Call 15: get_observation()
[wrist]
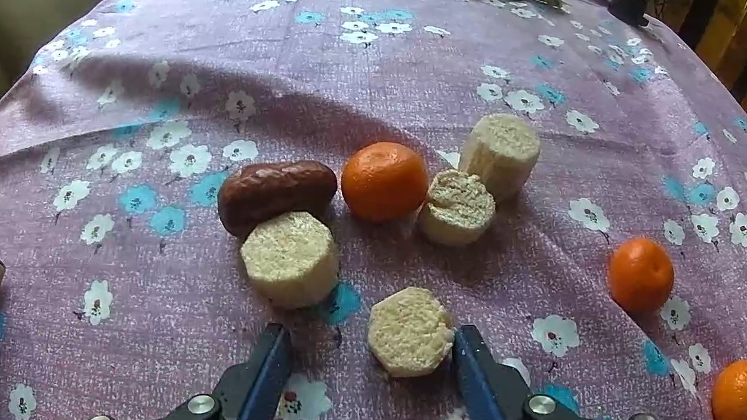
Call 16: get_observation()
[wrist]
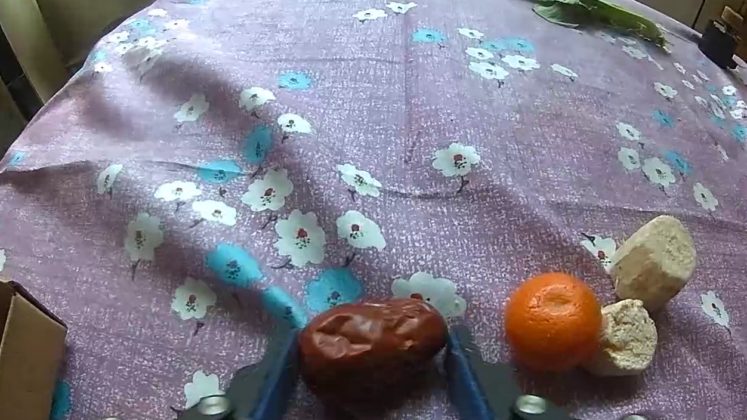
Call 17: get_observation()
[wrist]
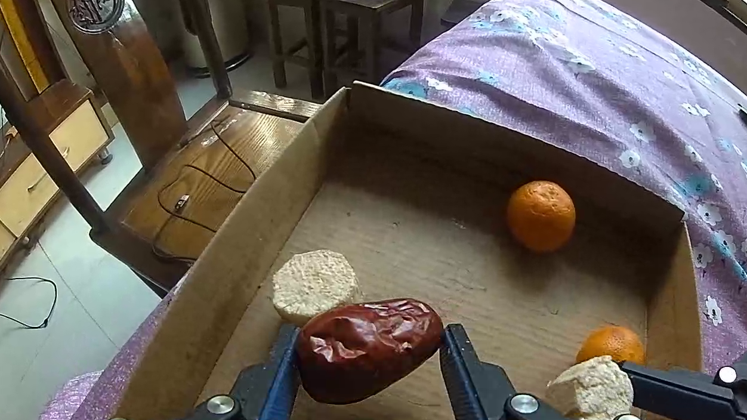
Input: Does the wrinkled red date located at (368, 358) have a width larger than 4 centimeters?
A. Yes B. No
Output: B.
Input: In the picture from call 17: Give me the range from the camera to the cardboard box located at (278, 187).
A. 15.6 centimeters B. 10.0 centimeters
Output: A.
